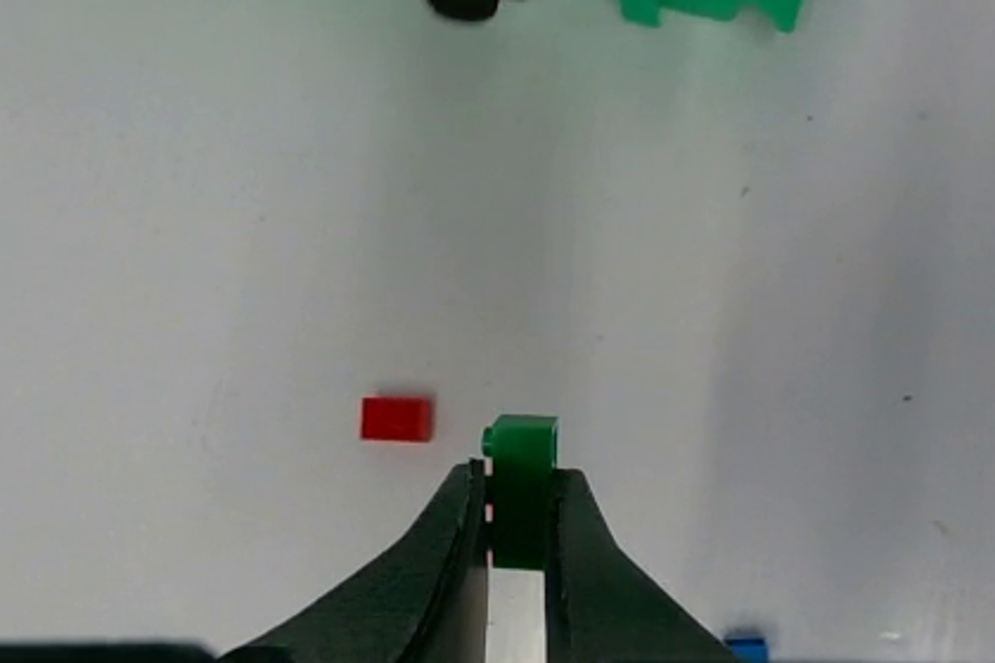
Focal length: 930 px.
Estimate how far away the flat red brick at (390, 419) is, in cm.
34.4
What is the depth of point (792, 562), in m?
0.323
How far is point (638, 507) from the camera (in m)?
0.333
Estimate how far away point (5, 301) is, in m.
0.385
